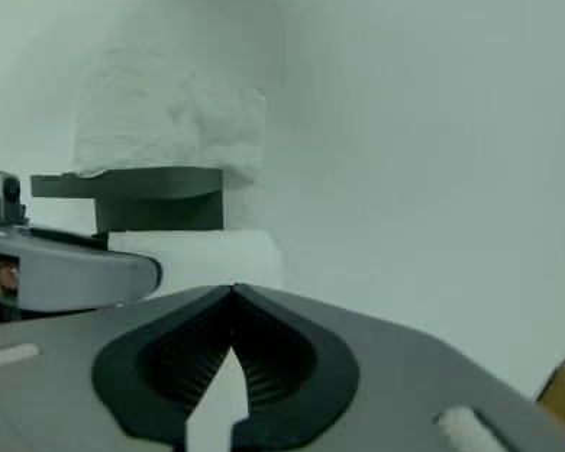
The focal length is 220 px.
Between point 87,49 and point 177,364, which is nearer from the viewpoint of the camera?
point 177,364

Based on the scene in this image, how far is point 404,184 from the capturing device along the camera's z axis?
0.692 ft

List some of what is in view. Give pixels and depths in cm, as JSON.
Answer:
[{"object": "white roll", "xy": [199, 251], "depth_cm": 13.3}, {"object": "shelf", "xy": [145, 190], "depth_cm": 11.6}]

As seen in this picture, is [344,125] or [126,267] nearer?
[126,267]

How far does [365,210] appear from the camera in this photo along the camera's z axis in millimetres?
216

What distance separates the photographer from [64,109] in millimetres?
169

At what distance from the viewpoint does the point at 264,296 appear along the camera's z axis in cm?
10.5

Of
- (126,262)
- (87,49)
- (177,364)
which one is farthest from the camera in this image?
(87,49)

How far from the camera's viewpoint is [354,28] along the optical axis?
17.0cm

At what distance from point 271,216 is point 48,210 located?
316 millimetres

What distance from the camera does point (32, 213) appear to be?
20.4 cm

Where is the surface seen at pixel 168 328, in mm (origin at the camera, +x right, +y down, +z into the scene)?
(-37, 37, 69)

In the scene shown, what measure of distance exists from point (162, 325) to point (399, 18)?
1.063 feet

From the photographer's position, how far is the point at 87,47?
14.9 centimetres

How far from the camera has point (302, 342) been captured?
0.075 meters

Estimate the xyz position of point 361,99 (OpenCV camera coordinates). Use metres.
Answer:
(0.082, -0.118, 0.190)

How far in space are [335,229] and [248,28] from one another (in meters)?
0.224

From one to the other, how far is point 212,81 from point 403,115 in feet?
0.641
